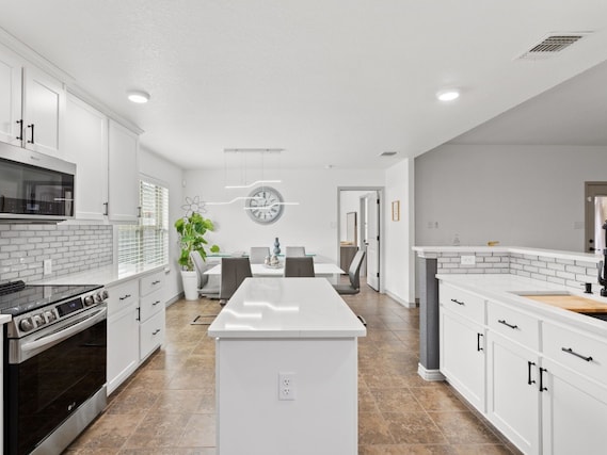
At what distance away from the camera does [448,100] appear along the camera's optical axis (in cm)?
302

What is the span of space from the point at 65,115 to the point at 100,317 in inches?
56.9

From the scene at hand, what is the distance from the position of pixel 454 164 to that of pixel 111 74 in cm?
506

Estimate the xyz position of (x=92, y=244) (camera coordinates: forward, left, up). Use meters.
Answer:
(3.37, 2.05, -0.17)

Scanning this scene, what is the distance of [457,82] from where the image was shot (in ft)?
8.74

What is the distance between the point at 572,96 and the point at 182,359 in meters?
4.54

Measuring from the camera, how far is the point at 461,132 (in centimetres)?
411

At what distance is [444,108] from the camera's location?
3244mm

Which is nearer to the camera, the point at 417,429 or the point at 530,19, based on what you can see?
the point at 530,19

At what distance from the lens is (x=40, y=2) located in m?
1.65

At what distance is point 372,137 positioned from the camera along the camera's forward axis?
4.33 metres

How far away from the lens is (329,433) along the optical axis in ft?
4.78

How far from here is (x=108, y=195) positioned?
10.0 feet

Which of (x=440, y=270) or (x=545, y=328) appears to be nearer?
(x=545, y=328)

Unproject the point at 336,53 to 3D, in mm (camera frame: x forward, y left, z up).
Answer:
(2192, -200, 1063)

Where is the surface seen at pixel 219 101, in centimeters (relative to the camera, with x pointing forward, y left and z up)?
(300, 72, 107)

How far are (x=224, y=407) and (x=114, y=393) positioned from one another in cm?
174

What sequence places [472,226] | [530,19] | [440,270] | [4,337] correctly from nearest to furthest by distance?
[4,337] < [530,19] < [440,270] < [472,226]

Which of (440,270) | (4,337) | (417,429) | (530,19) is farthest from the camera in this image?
(440,270)

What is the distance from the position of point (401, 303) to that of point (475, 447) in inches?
145

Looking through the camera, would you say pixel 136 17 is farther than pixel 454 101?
No

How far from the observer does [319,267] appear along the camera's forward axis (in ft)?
15.6

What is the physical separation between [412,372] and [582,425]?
65.7 inches
